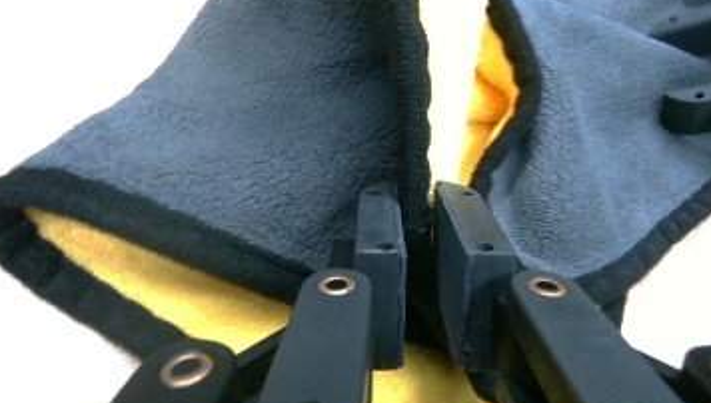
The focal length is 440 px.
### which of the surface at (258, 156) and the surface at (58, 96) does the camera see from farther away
surface at (58, 96)

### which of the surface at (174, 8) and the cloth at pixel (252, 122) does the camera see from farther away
surface at (174, 8)

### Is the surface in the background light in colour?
Yes, the background surface is white.

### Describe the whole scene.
A dark gripper with two fingers reaches in from the bottom of the view towards a fuzzy cloth that is bunched up between them. The cloth is blue-grey on one side and yellow on the other, with a black trimmed edge. The background is bright white, and part of another dark object shows at the upper right.

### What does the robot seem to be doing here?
The gripper seems to be grasping or handling a cloth, perhaps to fold or move it.

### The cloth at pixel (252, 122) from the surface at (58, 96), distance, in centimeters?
7.0

